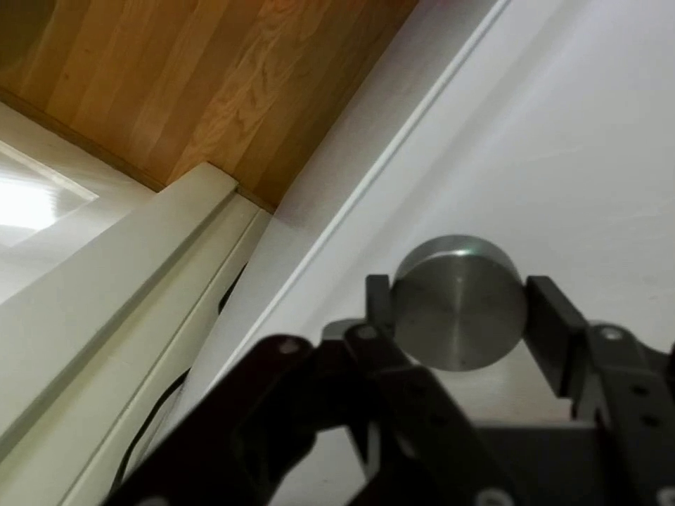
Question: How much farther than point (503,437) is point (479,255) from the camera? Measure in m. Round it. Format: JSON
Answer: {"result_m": 0.06}

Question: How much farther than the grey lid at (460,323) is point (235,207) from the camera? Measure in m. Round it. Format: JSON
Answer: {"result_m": 0.89}

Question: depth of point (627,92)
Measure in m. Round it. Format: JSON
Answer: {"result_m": 0.15}

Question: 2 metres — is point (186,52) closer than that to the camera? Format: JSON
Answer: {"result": true}

